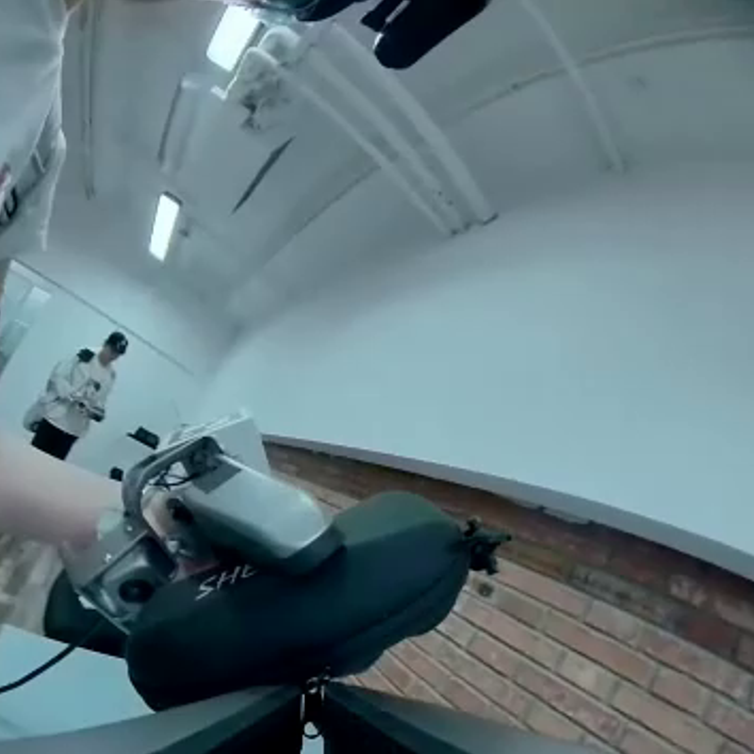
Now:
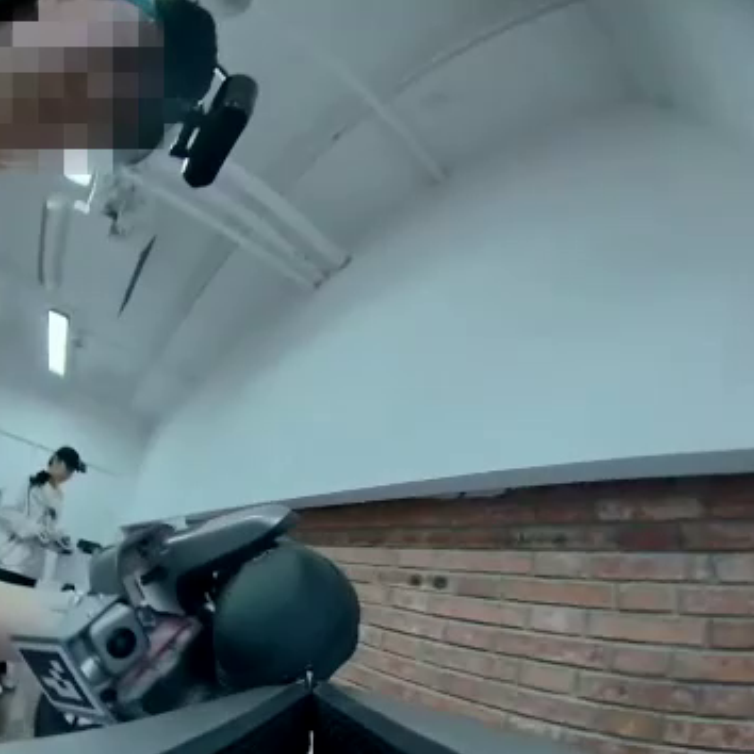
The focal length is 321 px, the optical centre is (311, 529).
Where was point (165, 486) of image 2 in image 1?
[237, 396]
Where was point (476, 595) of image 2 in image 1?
[516, 617]
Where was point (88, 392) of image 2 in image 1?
[183, 284]
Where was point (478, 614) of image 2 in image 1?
[511, 637]
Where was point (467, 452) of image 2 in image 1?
[566, 468]
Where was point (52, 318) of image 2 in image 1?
[163, 201]
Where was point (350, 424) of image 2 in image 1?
[448, 392]
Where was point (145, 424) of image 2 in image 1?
[233, 330]
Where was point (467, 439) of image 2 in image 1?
[571, 455]
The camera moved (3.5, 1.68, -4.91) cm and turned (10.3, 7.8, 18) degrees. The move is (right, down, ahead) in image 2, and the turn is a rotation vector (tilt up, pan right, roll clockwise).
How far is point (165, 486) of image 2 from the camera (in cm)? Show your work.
In image 1: (237, 396)
Lens distortion: too large to triangulate
Depth by eye ≈ 229.6 cm
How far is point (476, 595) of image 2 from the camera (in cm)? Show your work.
In image 1: (516, 617)
Lens distortion: too large to triangulate
Depth by eye ≈ 70.8 cm
